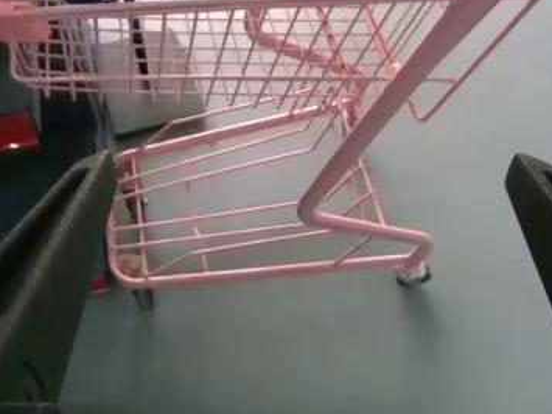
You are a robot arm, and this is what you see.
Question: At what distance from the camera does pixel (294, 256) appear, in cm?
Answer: approximately 109.6 cm

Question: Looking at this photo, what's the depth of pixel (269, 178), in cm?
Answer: approximately 117.9 cm

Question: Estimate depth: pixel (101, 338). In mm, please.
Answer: approximately 985 mm

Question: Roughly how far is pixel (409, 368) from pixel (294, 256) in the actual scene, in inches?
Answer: approximately 12.7 in

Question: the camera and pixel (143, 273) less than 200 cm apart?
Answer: yes

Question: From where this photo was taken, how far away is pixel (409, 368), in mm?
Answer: approximately 1051 mm

